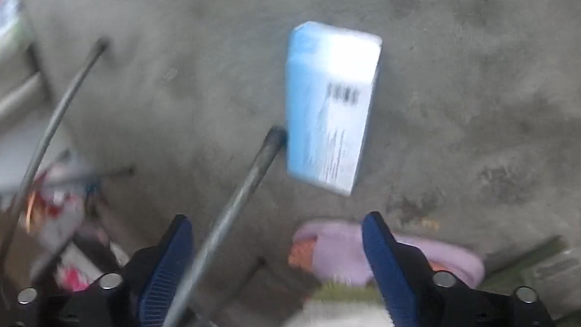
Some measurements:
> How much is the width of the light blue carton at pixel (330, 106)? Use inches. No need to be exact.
About 3 in.
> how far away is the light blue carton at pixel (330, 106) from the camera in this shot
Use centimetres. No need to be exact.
About 24 cm.
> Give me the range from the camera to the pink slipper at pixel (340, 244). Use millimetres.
About 333 mm.
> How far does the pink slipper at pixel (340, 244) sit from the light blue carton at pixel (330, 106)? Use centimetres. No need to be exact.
About 18 cm.
